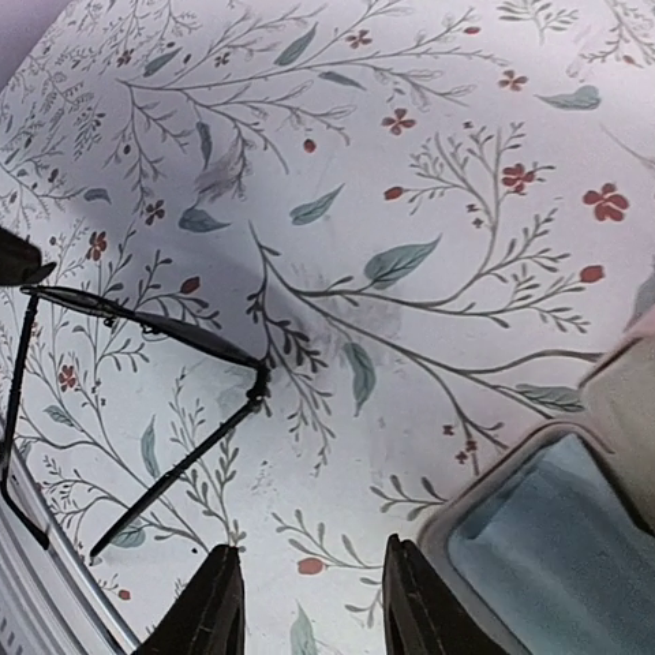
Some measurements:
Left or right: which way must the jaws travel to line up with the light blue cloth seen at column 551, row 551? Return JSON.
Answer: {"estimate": "right"}
